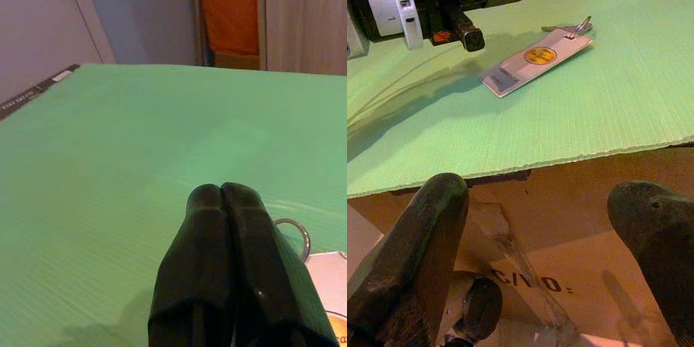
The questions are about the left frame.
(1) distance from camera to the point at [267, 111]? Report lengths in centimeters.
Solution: I'd estimate 25.5 cm.
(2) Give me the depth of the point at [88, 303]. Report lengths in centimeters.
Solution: It's roughly 17.0 cm from the lens.
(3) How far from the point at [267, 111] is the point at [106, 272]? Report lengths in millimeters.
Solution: Around 183 mm, point to point.
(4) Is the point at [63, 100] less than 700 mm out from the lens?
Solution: yes
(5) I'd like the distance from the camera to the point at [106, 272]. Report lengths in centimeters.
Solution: 18.2 cm or so.
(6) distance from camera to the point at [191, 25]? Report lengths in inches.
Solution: The camera is 35.4 in from the point at [191, 25].
